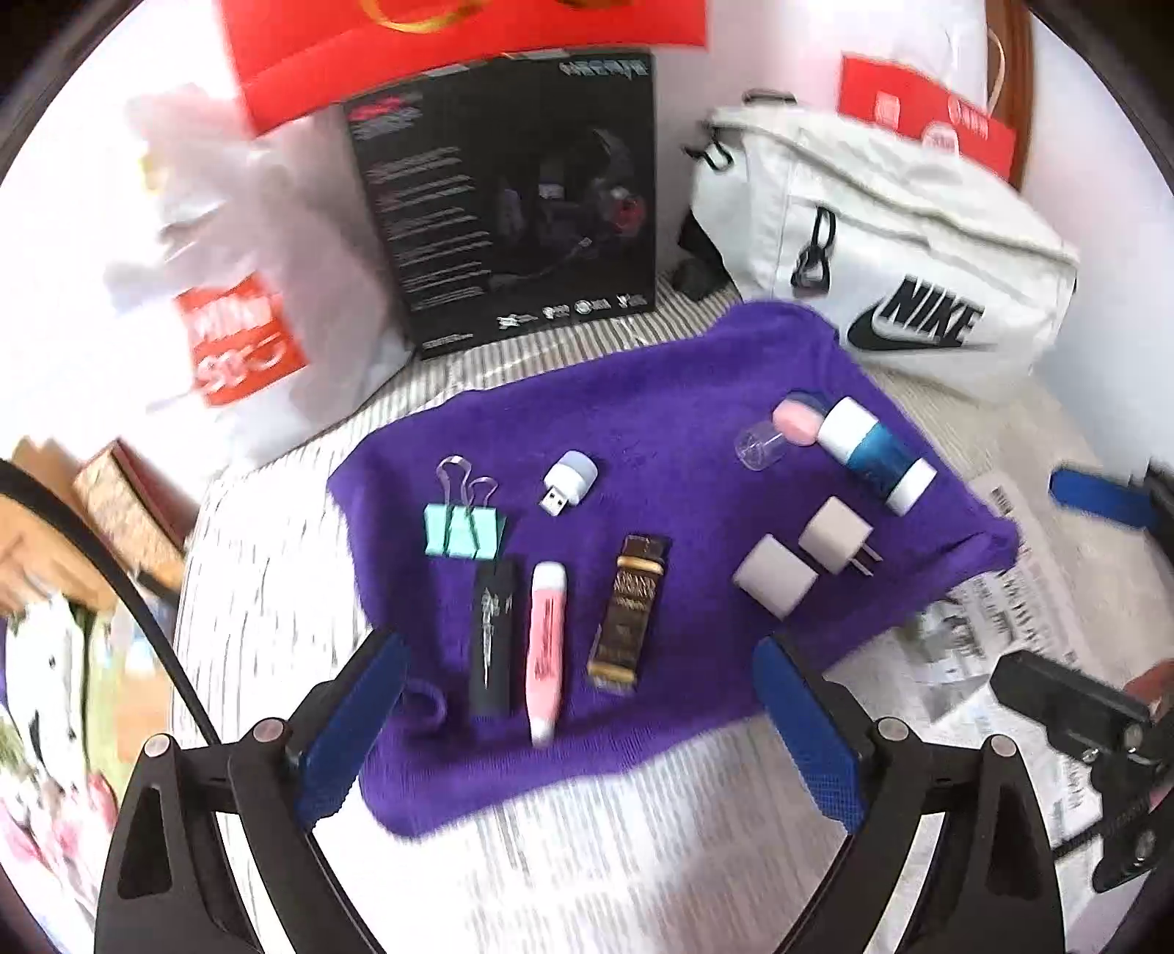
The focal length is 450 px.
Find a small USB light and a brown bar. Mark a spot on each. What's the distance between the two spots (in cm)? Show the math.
Small USB light: at (567, 483), depth ≈ 23.9 cm
Brown bar: at (625, 613), depth ≈ 20.5 cm
Offset in the image plane ≈ 6.8 cm
Depth offset = 23.9 − 20.5 = 3.4 cm
Distance = √(offset in the image plane² + depth offset²) = √(6.8² + 3.4²) = 7.6 cm
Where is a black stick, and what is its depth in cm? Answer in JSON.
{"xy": [494, 640], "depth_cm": 20.2}
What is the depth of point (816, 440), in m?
0.251
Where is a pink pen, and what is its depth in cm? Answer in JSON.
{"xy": [548, 652], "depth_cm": 19.6}
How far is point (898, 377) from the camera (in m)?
0.303
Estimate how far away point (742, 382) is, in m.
0.292
